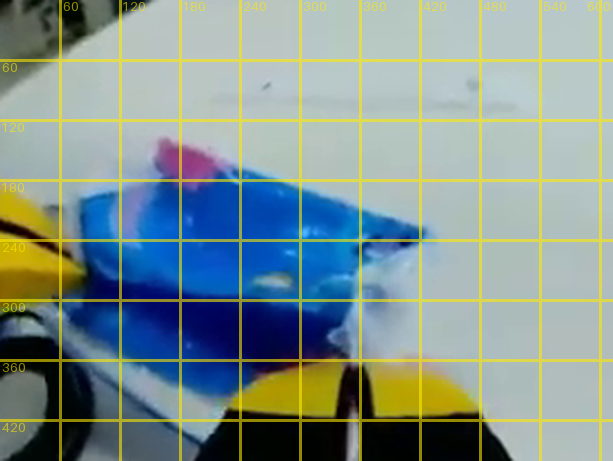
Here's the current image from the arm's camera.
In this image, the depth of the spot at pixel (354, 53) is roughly 47.7 cm.
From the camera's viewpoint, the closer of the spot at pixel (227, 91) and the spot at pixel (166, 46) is the spot at pixel (227, 91).
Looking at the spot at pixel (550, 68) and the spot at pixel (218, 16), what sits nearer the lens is the spot at pixel (550, 68).
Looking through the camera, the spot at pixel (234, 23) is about 64.6 cm away.
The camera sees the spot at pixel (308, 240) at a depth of 17.2 cm.
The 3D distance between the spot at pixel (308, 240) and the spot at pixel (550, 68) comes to 33.9 cm.
